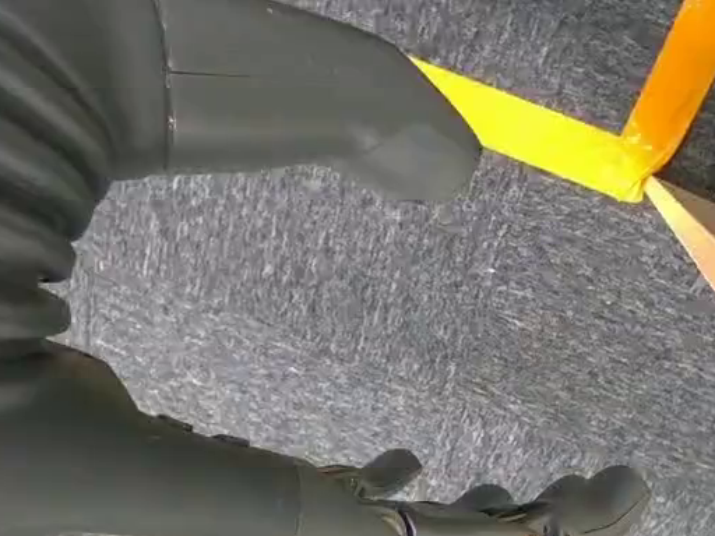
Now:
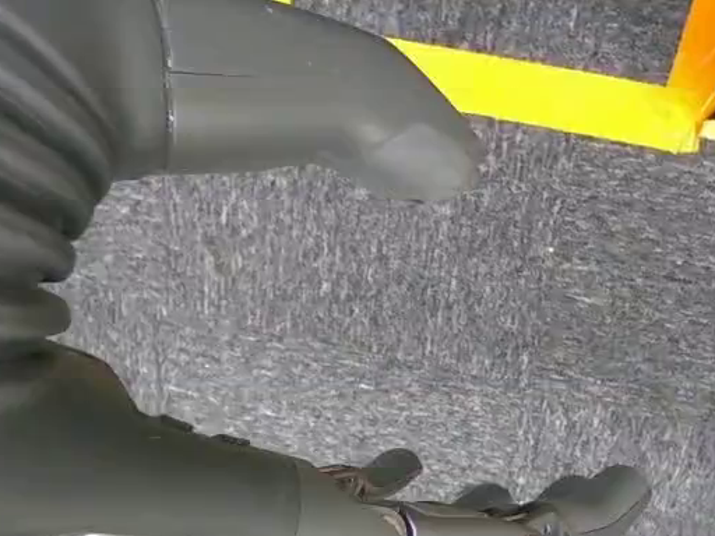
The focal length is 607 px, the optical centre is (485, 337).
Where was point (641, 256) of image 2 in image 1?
[574, 290]
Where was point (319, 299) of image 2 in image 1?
[260, 279]
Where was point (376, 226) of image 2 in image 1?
[326, 219]
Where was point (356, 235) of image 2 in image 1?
[306, 224]
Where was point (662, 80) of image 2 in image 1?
[617, 130]
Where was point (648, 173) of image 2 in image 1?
[592, 214]
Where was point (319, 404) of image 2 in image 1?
[247, 380]
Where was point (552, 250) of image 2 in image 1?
[492, 271]
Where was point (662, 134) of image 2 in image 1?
[610, 180]
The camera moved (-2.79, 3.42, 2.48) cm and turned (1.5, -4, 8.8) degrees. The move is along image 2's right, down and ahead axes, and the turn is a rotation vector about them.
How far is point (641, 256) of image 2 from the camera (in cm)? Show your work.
Same point in image 1: (574, 290)
Lens distortion: small
Without the rotation = (574, 290) rotated by (-1.5, 4, -8.8) degrees = (610, 289)
Parallax in y = 289 − 256 = 33 px
Pixels from centre = 289 − 337 = -48 px
Depth = (focal length × move down − pixels from centre × move ahead) ÷ parallax = (607 × 3.42 − (-48) × 2.48) ÷ 33 = (2075.94 − (-119.04)) ÷ 33 = 2194.98 ÷ 33 = 66.5 cm
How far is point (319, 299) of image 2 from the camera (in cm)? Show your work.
Same point in image 1: (260, 279)
Lens distortion: small
Without the rotation = (260, 279) rotated by (-1.5, 4, -8.8) degrees = (302, 327)
Parallax in y = 327 − 299 = 28 px
Pixels from centre = 327 − 337 = -10 px
Depth = (focal length × move down − pixels from centre × move ahead) ÷ parallax = (607 × 3.42 − (-10) × 2.48) ÷ 28 = (2075.94 − (-24.8)) ÷ 28 = 2100.74 ÷ 28 = 75.0 cm
